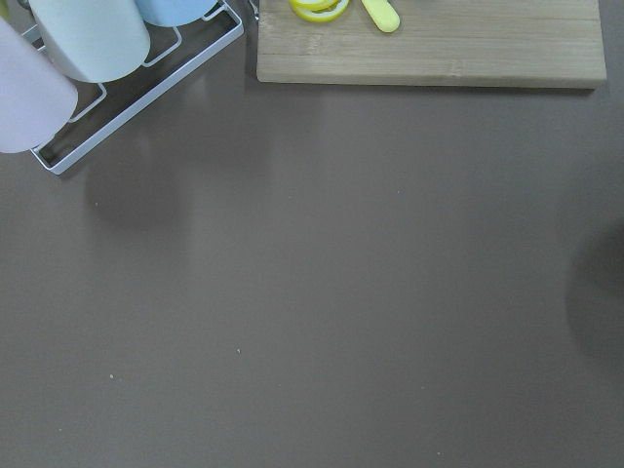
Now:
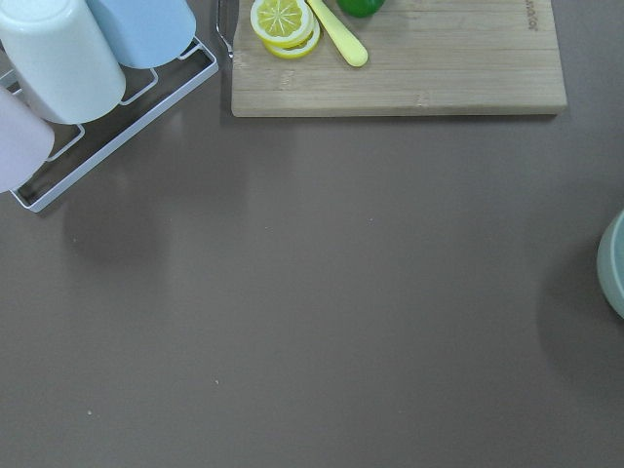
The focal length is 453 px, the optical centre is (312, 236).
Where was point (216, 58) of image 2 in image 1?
[242, 19]
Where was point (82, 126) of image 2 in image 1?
[104, 86]
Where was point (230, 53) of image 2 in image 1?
[256, 15]
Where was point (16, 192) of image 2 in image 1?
[37, 153]
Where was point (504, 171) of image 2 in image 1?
[536, 146]
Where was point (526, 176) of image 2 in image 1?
[560, 153]
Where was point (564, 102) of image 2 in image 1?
[603, 76]
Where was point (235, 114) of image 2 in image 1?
[260, 79]
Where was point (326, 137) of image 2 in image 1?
[353, 106]
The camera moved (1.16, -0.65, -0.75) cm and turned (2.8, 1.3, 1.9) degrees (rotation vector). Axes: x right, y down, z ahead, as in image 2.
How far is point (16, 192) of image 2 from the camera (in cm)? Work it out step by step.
Same point in image 1: (37, 153)
Lens distortion: small
With the camera's turn undone = (37, 153) rotated by (-2.8, -1.3, -1.9) degrees = (23, 184)
Parallax in y = 184 - 192 = -8 px, too small to triangulate
Estimated depth ≈ 42.0 cm
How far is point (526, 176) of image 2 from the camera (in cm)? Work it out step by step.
Same point in image 1: (560, 153)
Lens distortion: small
With the camera's turn undone = (560, 153) rotated by (-2.8, -1.3, -1.9) degrees = (542, 169)
Parallax in x = 542 - 526 = 16 px
Pixels from centre = 542 - 312 = 230 px
Depth = (focal length × move right - pixels from centre × move ahead) / parallax = (453 × 1.16 - 230 × (-0.75)) / 16 = (525.48 - (-172.5)) / 16 = 697.98 / 16 = 43.6 cm
